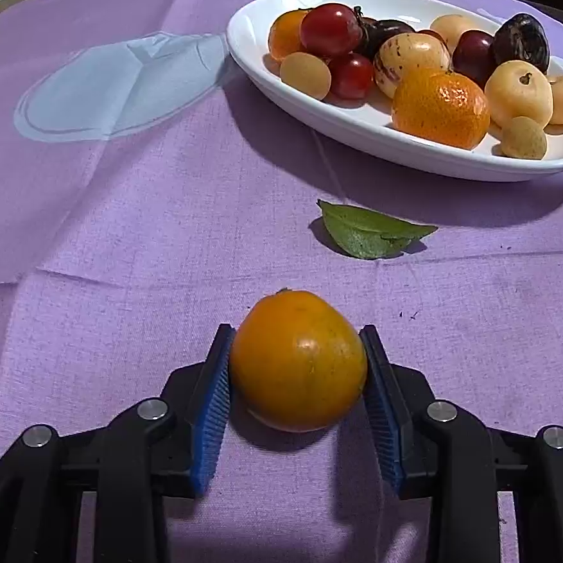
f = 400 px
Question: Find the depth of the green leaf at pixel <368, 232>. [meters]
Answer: approximately 0.160 meters

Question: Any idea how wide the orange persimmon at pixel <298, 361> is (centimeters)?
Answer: approximately 3.7 centimeters

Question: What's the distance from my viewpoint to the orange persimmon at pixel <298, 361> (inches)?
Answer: approximately 3.7 inches

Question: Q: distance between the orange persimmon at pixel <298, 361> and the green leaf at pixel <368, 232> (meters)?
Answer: approximately 0.080 meters

